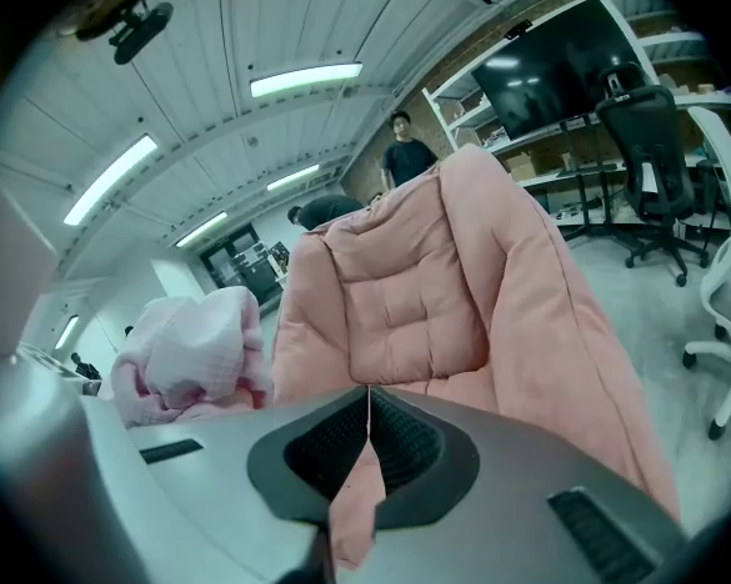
Q: Give a pixel on an armchair, and its distance along the optical axis in centimetres.
A: 409,293, 46 centimeters
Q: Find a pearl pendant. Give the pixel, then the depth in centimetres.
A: no pearl pendant in view
Q: Is point 531,192 or is point 522,222 the farther one from the camera?
A: point 531,192
